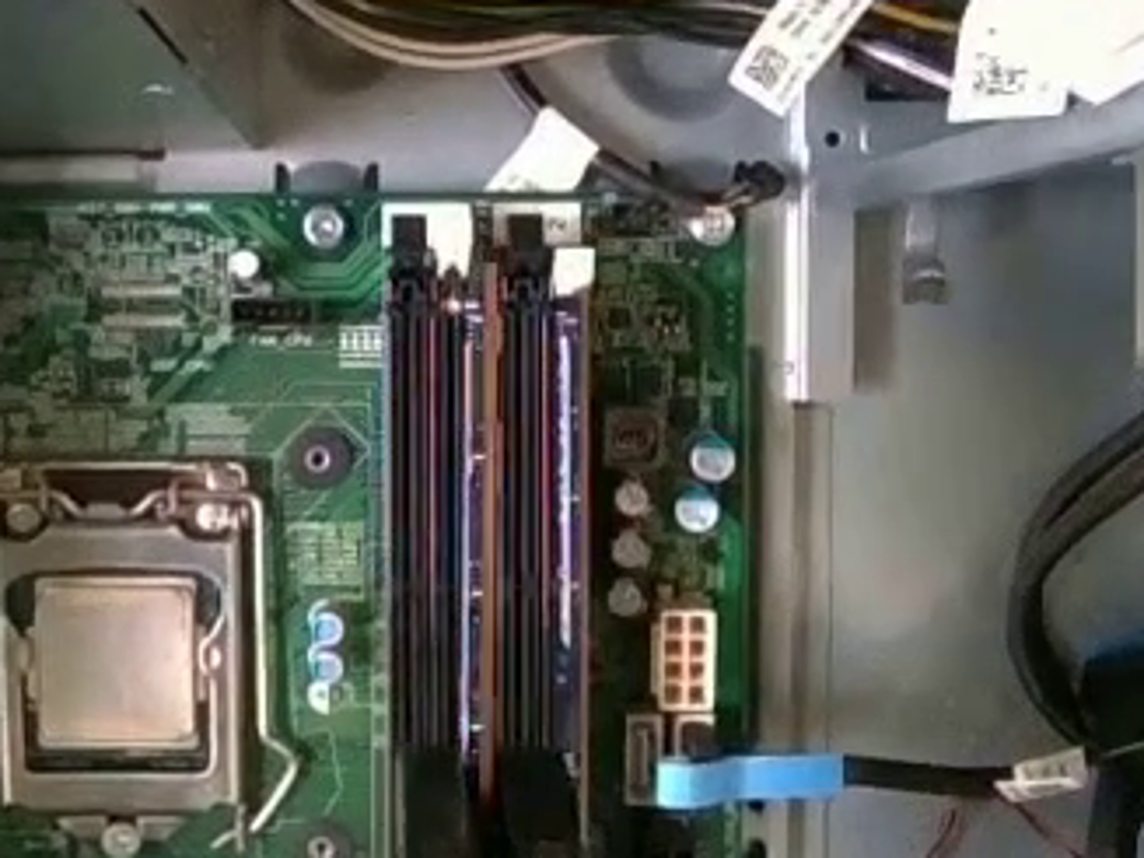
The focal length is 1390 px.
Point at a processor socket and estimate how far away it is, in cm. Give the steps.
Location: (127, 562)
Edge pixels: (122, 464), (122, 817)
Size in the image = 817 - 464 = 353 px
Physical size ~ 6.7 cm
Depth = focal length * physical size / size in the image = 1390 * 6.7 / 353 = 26.4 cm
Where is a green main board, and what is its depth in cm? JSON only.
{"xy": [78, 334], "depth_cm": 26.1}
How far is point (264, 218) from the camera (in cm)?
26.0
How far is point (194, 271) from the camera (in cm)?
26.1
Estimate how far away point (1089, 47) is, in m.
0.146
